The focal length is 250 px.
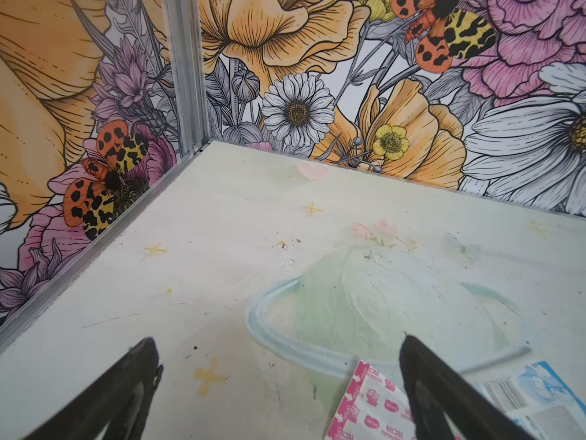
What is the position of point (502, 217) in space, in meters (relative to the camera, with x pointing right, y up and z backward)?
(0.316, 0.004, -0.388)

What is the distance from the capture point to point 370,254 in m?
0.297

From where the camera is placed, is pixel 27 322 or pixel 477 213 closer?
pixel 27 322

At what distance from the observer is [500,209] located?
1.322 ft

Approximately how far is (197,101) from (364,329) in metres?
0.434

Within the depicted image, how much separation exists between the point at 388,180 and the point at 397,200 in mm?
52

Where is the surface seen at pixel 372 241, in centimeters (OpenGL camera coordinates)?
(9.9, -2.4, -31.4)

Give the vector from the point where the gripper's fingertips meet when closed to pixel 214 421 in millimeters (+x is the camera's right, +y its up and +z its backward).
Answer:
(-47, -78, -72)

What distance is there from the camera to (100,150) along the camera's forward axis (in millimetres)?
290

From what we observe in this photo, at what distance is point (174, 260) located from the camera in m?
0.253

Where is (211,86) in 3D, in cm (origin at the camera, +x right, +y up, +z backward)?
(-15.0, 22.8, -43.8)

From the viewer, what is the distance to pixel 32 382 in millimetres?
165

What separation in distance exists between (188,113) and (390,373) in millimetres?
468

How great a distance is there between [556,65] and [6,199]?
2.096 ft

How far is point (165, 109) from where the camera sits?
0.394m

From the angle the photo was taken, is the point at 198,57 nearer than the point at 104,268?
No

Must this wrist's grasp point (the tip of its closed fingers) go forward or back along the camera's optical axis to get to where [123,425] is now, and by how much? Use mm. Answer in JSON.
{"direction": "back", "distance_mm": 17}

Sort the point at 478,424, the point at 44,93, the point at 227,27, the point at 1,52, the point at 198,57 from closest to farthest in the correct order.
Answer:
the point at 478,424 < the point at 1,52 < the point at 44,93 < the point at 227,27 < the point at 198,57

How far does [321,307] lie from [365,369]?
0.059m

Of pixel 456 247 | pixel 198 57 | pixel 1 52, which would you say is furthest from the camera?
pixel 198 57

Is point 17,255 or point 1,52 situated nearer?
point 1,52

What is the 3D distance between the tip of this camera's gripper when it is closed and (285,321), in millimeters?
133

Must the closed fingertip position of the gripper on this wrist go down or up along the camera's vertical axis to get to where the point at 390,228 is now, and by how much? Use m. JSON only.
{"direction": "up", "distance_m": 0.038}

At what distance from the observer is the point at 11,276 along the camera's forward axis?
22.5cm

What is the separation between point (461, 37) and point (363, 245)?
29.4cm

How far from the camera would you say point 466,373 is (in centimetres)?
21.4

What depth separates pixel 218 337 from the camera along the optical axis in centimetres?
20.6
